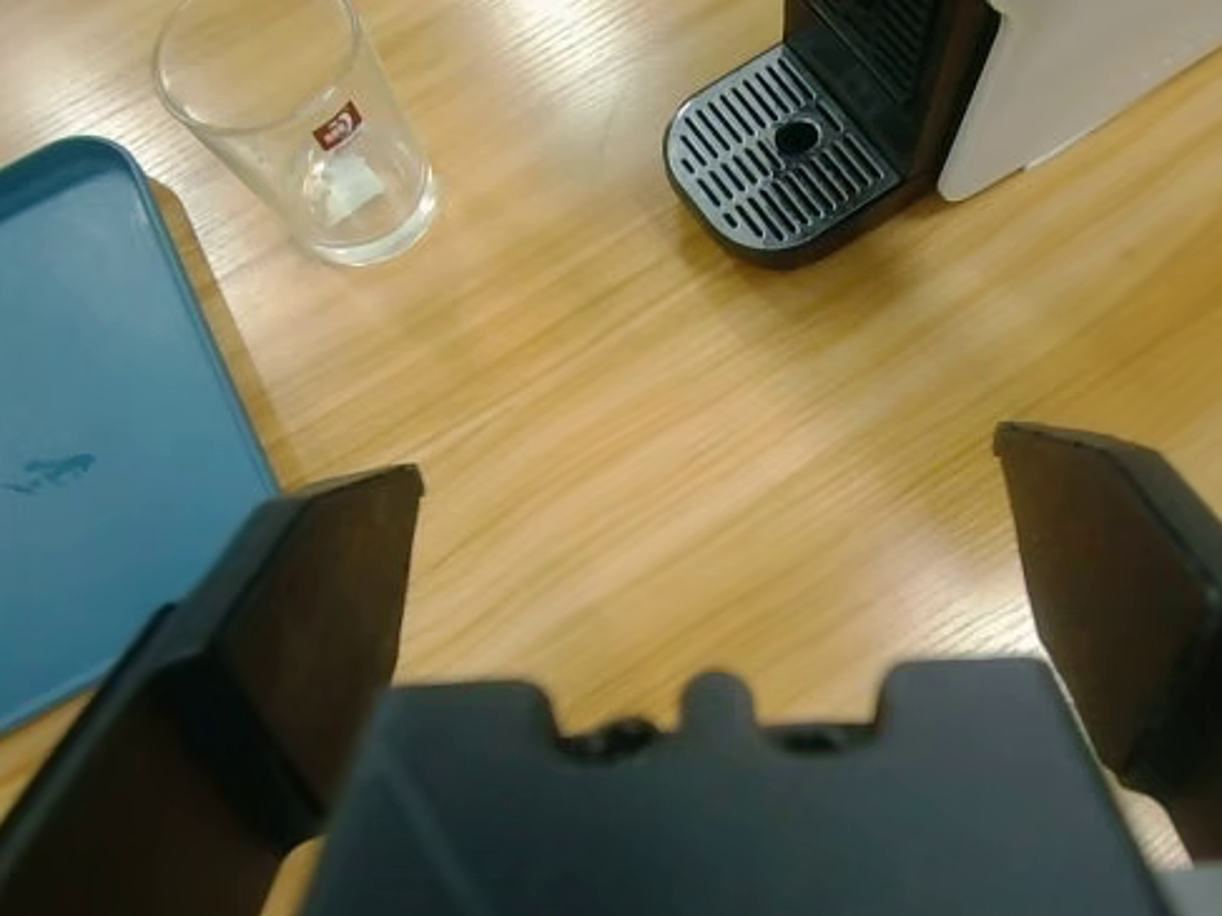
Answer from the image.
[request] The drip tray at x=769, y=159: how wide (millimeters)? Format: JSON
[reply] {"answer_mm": 87}
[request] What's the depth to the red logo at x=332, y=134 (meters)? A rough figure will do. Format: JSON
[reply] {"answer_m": 0.26}
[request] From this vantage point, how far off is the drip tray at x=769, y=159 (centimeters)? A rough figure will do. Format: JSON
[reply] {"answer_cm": 30}
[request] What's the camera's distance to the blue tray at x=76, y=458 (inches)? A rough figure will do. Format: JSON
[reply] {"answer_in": 12}
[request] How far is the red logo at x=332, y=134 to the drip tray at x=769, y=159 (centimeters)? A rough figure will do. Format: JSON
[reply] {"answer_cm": 16}
